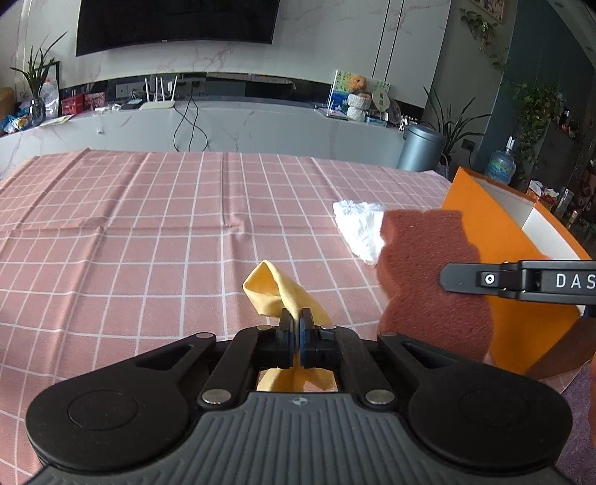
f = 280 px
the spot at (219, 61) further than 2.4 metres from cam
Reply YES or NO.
NO
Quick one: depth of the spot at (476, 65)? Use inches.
59.9 inches
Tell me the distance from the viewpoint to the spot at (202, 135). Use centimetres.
136.2 centimetres
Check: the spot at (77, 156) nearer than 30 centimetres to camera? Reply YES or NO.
NO
